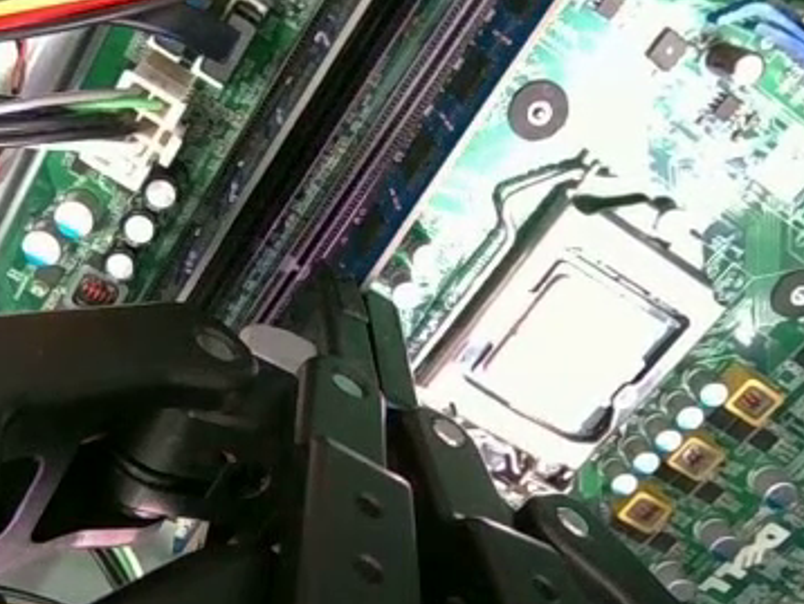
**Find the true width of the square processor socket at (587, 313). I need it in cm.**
5.5

